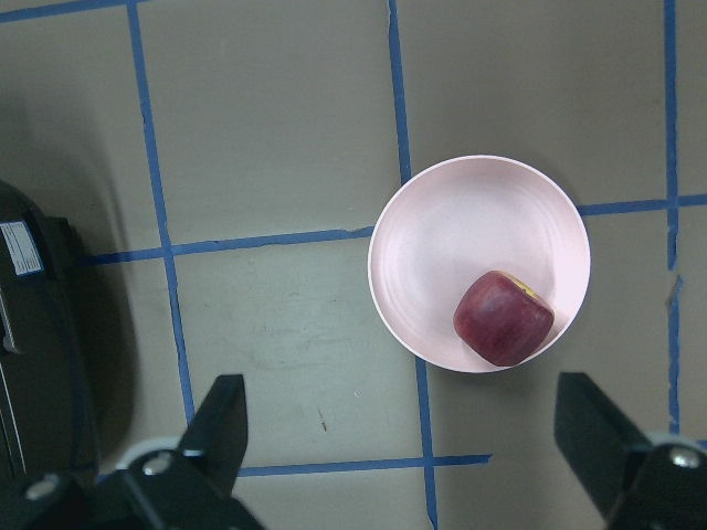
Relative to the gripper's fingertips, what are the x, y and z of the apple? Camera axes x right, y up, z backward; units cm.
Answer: 10.0, -0.7, -25.3
